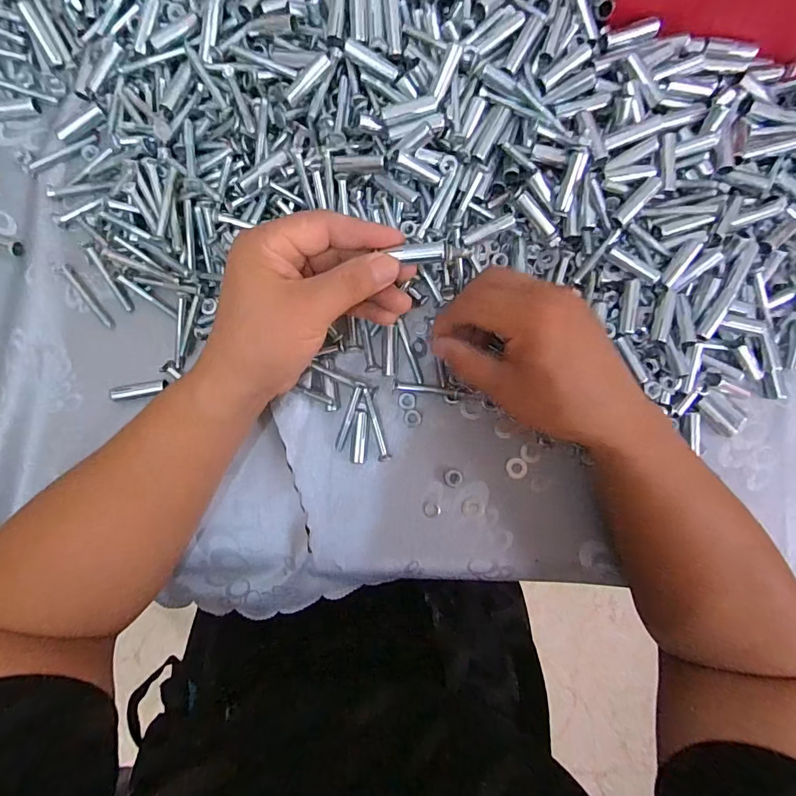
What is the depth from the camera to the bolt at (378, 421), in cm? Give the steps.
Edge pixels: (367, 388), (385, 460)
Physical span parallel to the image plane ≈ 5.5 cm
Span in the image = √((385 - 367)² + (460 - 388)²) = 74 px
Focal length ≈ 450 px
Depth = focal length × physical span / span in the image = 450 × 5.5 / 74 = 33.4 cm
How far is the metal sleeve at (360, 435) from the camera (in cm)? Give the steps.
Edge pixels: (362, 407), (356, 464)
Physical span parallel to the image plane ≈ 4.3 cm
Span in the image = √((362 - 356)² + (464 - 407)²) = 57 px
Depth = focal length × physical span / span in the image = 450 × 4.3 / 57 = 33.9 cm
